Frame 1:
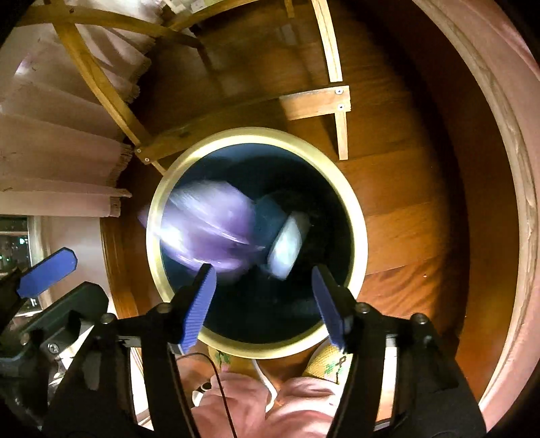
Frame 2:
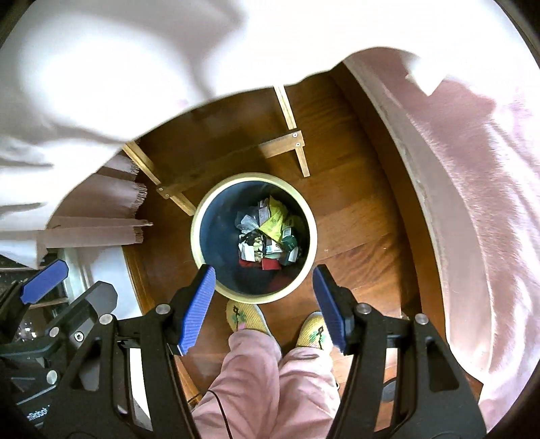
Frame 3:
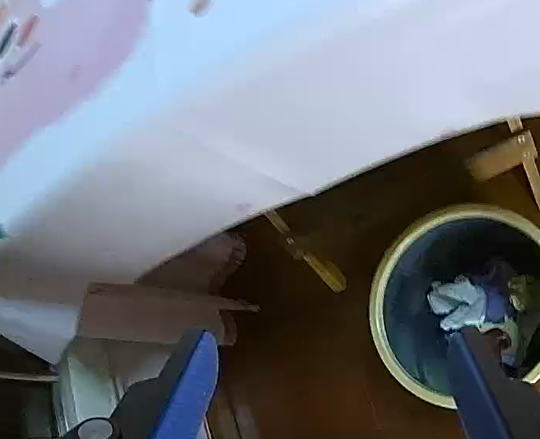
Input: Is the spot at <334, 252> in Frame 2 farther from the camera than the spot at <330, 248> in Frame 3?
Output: no
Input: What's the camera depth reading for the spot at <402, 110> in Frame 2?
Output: 19.6cm
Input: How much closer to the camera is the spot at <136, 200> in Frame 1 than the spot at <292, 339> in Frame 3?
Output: 33.1cm
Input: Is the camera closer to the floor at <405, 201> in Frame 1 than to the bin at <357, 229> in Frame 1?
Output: no
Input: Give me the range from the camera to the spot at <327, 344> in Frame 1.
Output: 35.5cm
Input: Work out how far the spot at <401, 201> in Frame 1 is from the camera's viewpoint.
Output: 35.0cm
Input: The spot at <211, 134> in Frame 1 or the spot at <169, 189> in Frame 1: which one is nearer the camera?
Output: the spot at <169, 189> in Frame 1
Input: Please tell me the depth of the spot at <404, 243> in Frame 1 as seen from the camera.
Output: 34.5cm
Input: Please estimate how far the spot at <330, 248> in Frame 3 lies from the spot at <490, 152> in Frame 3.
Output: 35.5cm
